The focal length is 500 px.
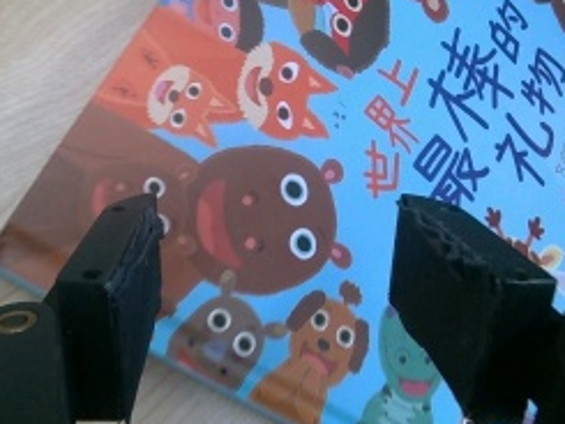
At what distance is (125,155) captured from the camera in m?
0.12

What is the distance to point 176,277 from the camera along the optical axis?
126 millimetres

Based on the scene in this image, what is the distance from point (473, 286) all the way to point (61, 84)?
0.397ft

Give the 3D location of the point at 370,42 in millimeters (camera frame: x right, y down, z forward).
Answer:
(29, -56, 172)

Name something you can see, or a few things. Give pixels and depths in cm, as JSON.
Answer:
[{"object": "animal-cover book", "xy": [383, 146], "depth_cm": 16.8}]

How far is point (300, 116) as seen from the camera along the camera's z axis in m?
0.15

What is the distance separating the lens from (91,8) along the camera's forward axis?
0.486 feet

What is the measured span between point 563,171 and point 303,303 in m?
0.13

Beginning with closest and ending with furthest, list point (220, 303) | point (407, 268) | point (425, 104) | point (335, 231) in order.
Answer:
point (407, 268), point (220, 303), point (335, 231), point (425, 104)

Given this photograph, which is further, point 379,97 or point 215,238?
point 379,97

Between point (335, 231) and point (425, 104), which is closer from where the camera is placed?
point (335, 231)

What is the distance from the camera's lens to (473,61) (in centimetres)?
19.7

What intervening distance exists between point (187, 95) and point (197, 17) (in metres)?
0.02

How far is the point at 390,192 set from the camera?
0.545 feet

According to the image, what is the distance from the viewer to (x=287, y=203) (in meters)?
0.15

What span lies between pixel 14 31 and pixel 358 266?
0.12 metres

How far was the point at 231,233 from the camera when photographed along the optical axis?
13.6 cm

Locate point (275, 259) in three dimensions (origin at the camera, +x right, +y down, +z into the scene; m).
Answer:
(-0.002, 0.013, 0.141)
